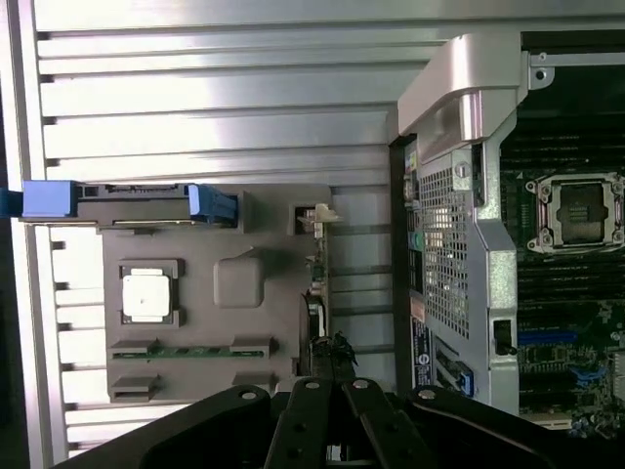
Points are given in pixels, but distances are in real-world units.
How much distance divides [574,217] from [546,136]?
0.268 feet

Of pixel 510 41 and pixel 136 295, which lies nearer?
pixel 510 41

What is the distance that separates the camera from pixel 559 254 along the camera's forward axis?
364mm

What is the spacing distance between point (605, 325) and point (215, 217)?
0.381 metres

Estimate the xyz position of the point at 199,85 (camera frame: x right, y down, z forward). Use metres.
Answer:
(-0.108, -0.148, 0.370)

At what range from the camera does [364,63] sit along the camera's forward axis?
372 mm

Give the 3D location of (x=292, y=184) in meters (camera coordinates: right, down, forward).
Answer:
(-0.018, -0.053, 0.369)

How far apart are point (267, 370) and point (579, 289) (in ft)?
1.021

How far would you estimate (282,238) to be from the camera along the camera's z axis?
37.0cm

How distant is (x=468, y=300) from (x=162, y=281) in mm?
261

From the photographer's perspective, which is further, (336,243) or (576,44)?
(336,243)

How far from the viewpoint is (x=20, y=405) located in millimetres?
380

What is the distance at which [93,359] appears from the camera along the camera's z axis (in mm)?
375

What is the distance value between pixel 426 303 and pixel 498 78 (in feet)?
0.591

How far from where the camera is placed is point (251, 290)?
0.230m

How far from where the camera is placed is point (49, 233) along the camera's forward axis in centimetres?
37.0

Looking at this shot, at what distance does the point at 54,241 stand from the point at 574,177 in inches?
19.88

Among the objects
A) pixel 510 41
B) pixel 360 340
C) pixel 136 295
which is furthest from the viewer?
pixel 360 340

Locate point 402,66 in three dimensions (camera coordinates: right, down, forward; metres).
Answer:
(0.089, -0.167, 0.372)

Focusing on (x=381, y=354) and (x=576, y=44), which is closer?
(x=576, y=44)

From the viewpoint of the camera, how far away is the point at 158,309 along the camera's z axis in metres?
0.353

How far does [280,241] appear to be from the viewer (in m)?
0.370

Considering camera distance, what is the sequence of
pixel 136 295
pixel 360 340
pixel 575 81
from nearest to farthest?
pixel 575 81, pixel 136 295, pixel 360 340
